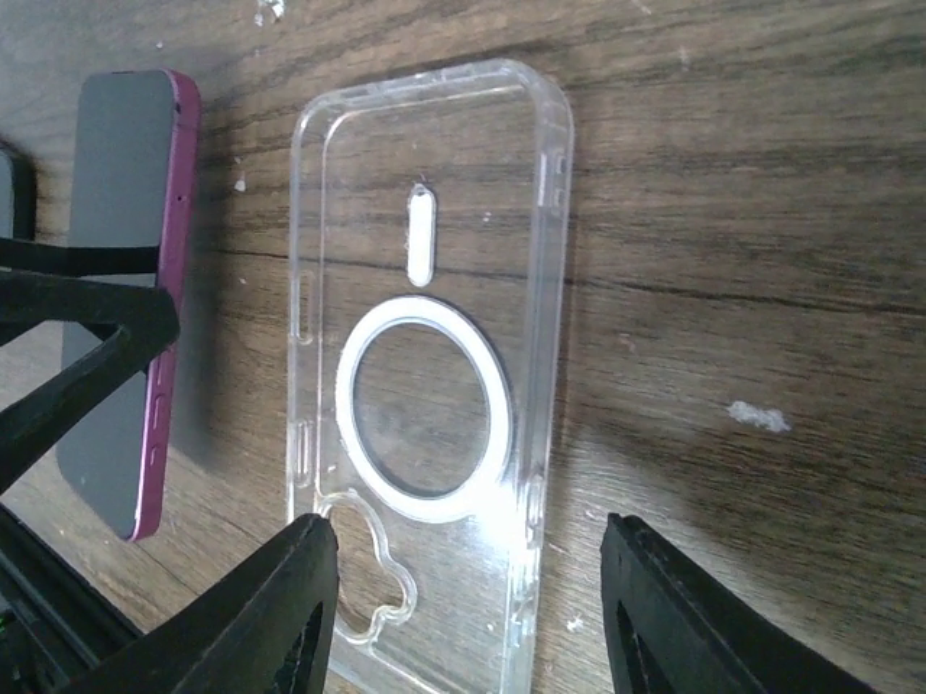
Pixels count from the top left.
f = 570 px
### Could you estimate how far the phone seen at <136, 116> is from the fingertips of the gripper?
16.0 centimeters.

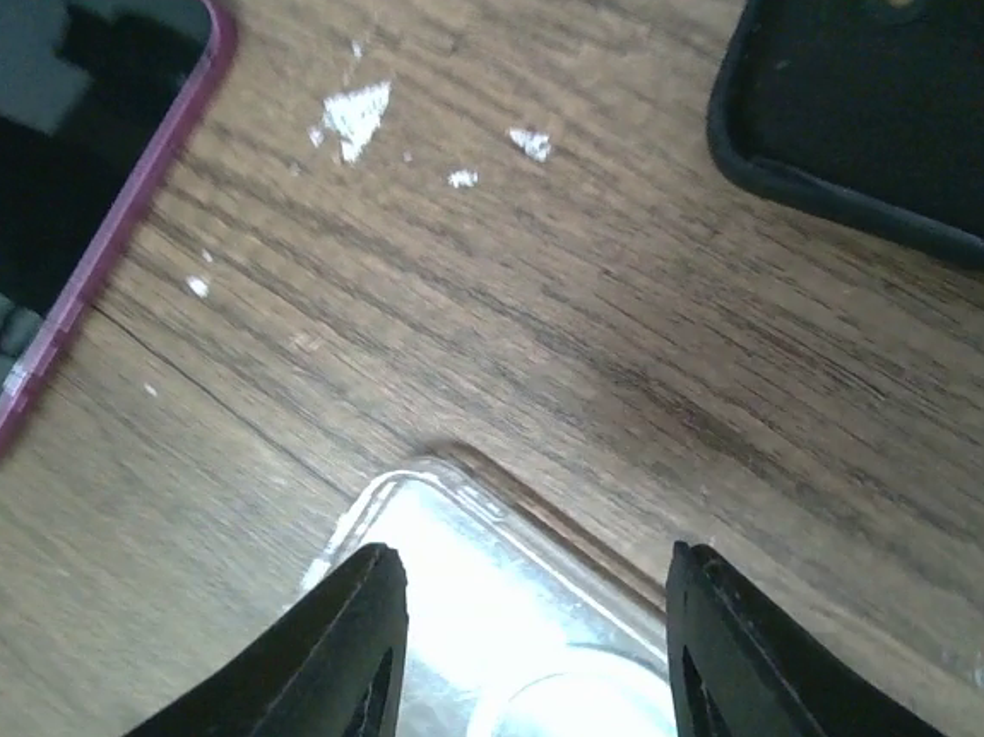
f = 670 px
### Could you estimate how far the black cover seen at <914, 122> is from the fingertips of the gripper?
10.8 centimeters.

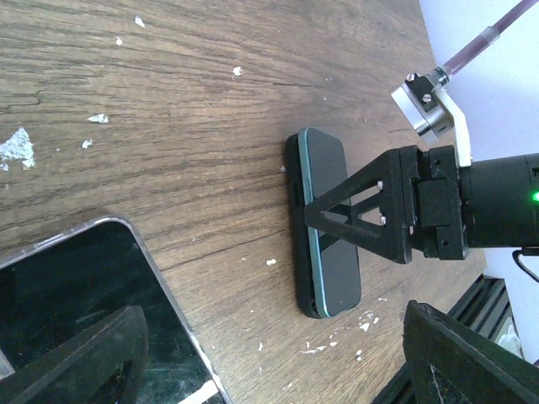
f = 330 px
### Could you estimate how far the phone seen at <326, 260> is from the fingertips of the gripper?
16.1 centimeters.

